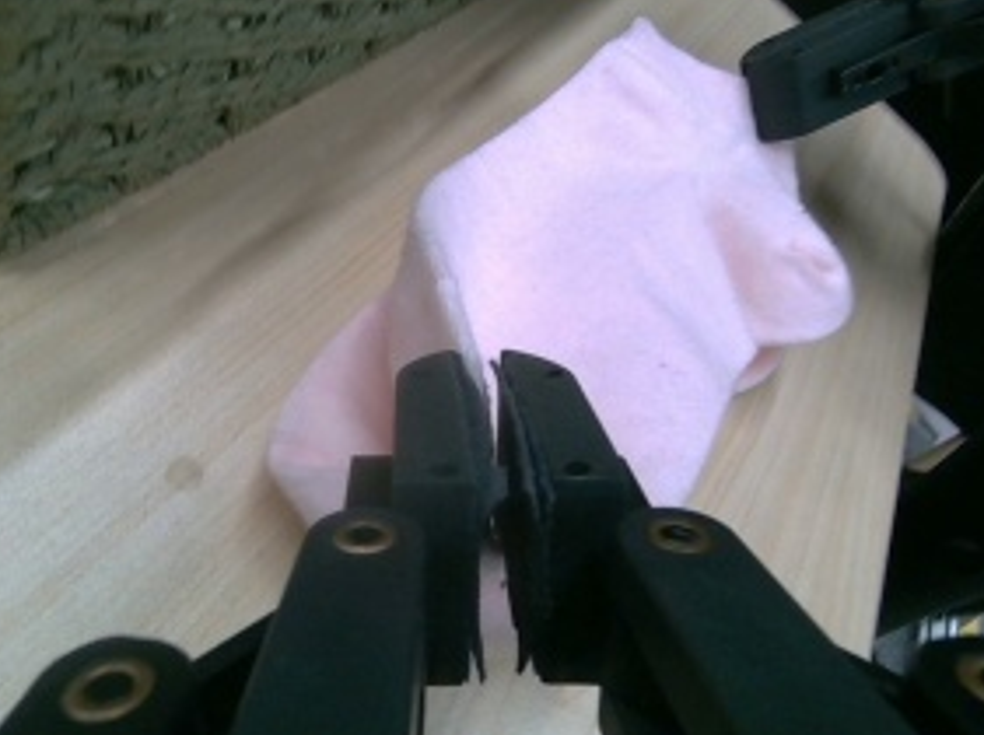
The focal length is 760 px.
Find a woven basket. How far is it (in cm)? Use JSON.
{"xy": [99, 68], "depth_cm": 11.4}
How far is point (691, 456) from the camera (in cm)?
16.0
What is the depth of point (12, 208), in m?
0.12
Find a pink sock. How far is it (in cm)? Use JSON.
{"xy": [646, 243], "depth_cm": 18.3}
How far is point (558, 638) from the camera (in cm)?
8.0
